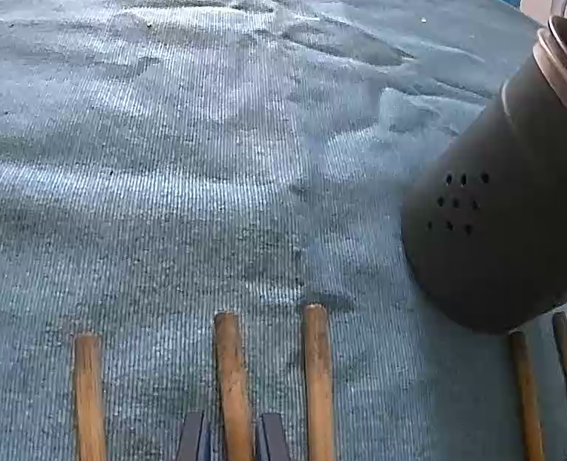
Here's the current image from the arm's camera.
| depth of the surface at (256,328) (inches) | 5.5 |
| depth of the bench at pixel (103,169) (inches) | 6.0 |
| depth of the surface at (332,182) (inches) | 7.1 |
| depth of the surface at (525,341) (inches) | 6.8 |
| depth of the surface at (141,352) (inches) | 4.9 |
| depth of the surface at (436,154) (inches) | 8.4 |
